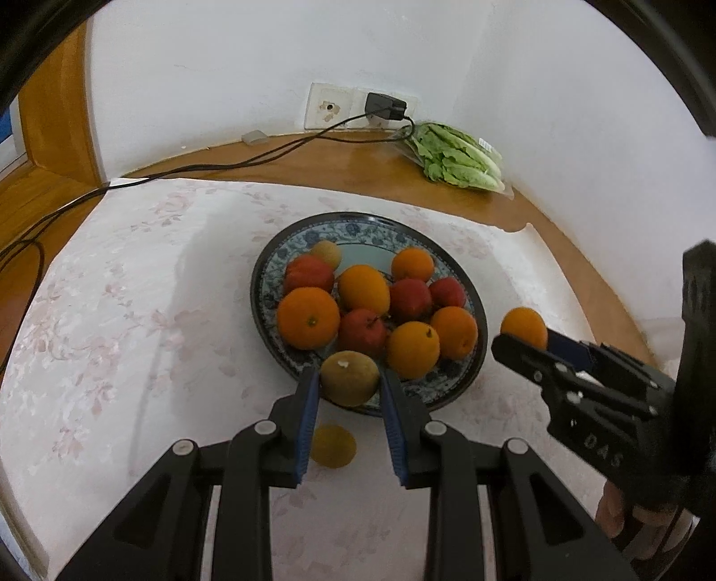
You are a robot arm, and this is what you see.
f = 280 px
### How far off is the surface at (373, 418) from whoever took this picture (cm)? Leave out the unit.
15.3

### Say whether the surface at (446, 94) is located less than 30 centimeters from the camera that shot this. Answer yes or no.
no

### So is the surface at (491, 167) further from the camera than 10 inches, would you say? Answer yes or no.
yes

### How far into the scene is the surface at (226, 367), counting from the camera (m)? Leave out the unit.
0.150

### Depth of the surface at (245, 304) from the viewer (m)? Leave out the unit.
0.179

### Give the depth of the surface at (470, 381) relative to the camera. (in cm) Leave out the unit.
16.1

